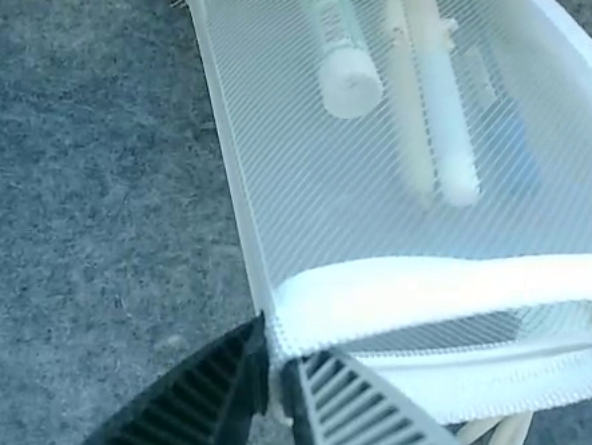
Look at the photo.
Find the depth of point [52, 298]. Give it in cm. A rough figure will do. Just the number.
25

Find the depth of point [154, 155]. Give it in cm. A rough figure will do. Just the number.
25

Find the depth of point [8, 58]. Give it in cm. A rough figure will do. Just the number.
26

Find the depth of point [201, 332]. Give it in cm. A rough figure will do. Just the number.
24

